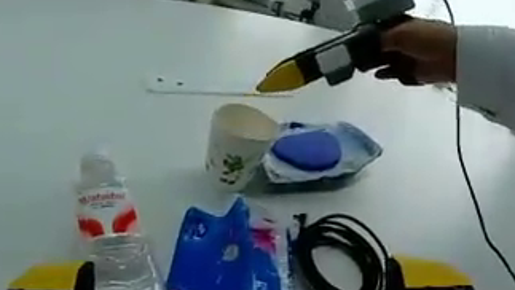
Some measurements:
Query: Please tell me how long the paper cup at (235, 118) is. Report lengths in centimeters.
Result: It measures roughly 9cm.
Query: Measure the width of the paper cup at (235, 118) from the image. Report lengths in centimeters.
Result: That'd be about 6cm.
